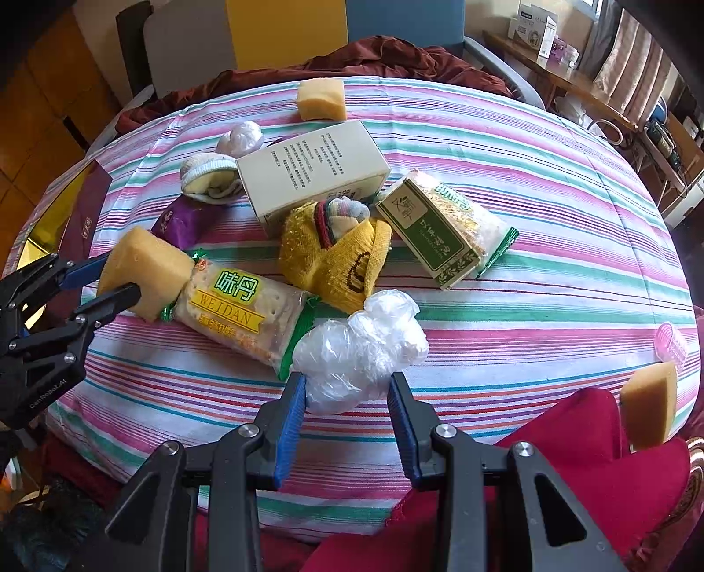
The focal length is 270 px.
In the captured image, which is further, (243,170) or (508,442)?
(243,170)

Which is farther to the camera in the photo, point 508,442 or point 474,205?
point 474,205

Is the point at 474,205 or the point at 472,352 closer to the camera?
the point at 472,352

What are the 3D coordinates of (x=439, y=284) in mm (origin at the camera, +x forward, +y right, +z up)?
(155, 56, 13)

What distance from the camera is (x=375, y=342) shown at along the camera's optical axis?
114mm

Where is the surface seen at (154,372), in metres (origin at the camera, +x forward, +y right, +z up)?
(0.165, -0.147, -0.050)

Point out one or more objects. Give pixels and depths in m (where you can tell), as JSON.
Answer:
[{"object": "striped tablecloth", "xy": [550, 308], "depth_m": 0.169}, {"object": "crumpled clear plastic bag", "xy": [359, 352]}]

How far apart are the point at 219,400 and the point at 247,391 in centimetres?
2.2

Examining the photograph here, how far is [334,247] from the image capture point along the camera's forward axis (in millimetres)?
151

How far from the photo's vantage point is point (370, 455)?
142mm

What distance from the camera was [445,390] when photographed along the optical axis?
15.4 centimetres

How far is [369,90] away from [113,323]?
0.417m

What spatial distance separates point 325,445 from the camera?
0.146 m

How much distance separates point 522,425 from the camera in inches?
5.48

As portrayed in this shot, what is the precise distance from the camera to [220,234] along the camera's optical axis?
0.681ft

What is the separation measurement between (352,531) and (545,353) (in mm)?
180

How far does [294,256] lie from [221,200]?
97 millimetres

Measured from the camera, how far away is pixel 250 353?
0.155 m
